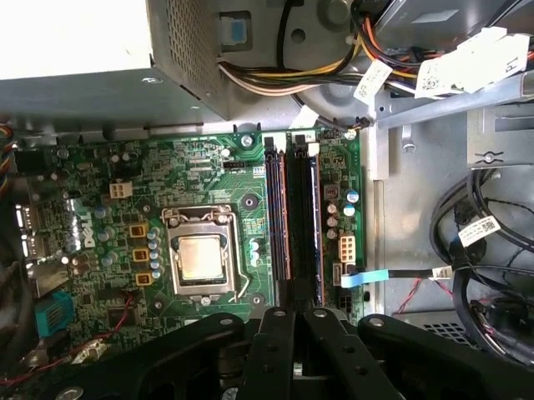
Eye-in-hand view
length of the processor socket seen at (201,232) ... 6.8 cm
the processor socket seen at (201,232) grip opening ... 4.8 cm
